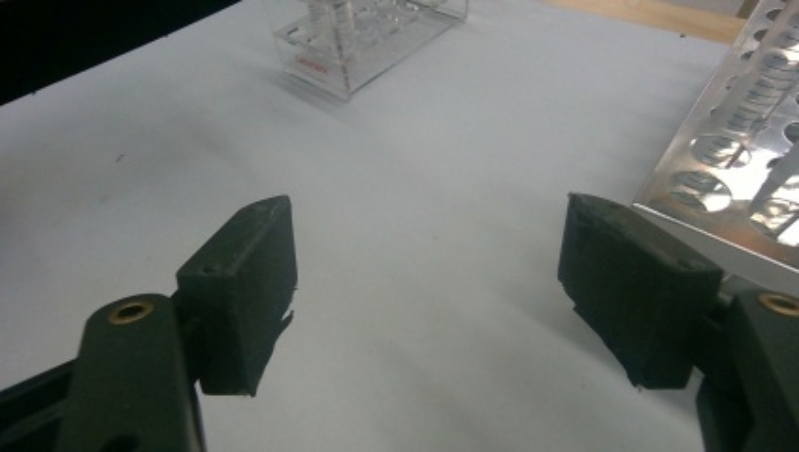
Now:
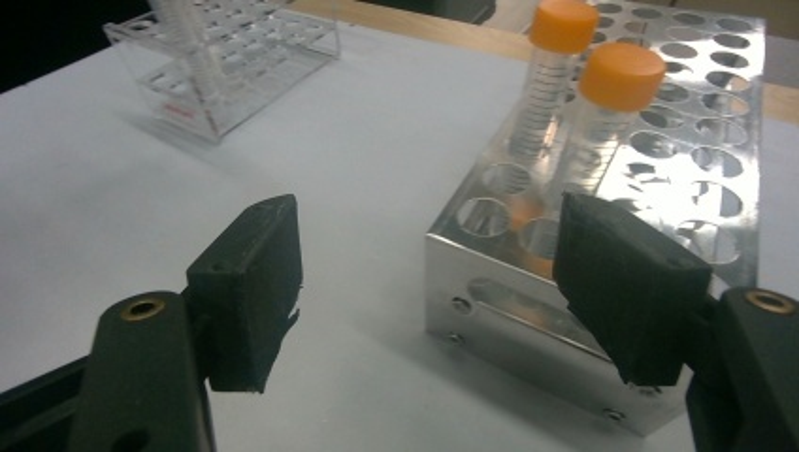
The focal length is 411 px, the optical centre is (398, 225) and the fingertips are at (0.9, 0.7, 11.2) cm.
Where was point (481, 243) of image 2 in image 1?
[698, 218]
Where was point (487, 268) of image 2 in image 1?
[706, 245]
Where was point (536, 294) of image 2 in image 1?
[765, 280]
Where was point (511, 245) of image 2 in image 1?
[737, 223]
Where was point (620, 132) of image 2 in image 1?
out of view
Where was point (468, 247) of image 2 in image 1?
[682, 221]
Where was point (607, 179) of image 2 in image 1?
out of view
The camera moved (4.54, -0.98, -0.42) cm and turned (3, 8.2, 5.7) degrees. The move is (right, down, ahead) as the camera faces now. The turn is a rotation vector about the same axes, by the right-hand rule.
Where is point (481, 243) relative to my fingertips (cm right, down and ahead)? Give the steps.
Same point in image 1: (698, 218)
Lens distortion: small
With the camera's turn undone = (698, 218) rotated by (-3, -8.2, -5.7) degrees = (615, 215)
Parallax in x = 615 − 481 = 134 px
Pixels from centre = 615 − 398 = 217 px
Depth = (focal length × move right − pixels from centre × move ahead) / parallax = (411 × 4.54 − 217 × (-0.42)) / 134 = (1865.94 − (-91.14)) / 134 = 1957.08 / 134 = 14.6 cm
Right of the camera = (x − centre x) × depth / focal length = (481 − 398) × 14.6 / 411 = 2.9 cm
Down from the camera = (y − centre y) × depth / focal length = (243 − 225) × 14.6 / 411 = 0.6 cm
Offset = (right, down, depth) − fingertips = (2.9, 0.6, 14.6) − (0.9, 0.7, 11.2) = (2.0, -0.1, 3.4) cm
Between the fingers? no
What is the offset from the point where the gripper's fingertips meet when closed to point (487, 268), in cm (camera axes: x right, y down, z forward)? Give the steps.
Same point in image 1: (706, 245)
Lens distortion: small
With the camera's turn undone = (706, 245) rotated by (-3, -8.2, -5.7) degrees = (624, 239)
Parallax in x = 624 − 487 = 137 px
Pixels from centre = 624 − 398 = 226 px
Depth = (focal length × move right − pixels from centre × move ahead) / parallax = (411 × 4.54 − 226 × (-0.42)) / 137 = (1865.94 − (-94.92)) / 137 = 1960.86 / 137 = 14.3 cm
Right of the camera = (x − centre x) × depth / focal length = (487 − 398) × 14.3 / 411 = 3.1 cm
Down from the camera = (y − centre y) × depth / focal length = (268 − 225) × 14.3 / 411 = 1.5 cm
Offset = (right, down, depth) − fingertips = (3.1, 1.5, 14.3) − (0.9, 0.7, 11.2) = (2.2, 0.8, 3.1) cm
Between the fingers? no
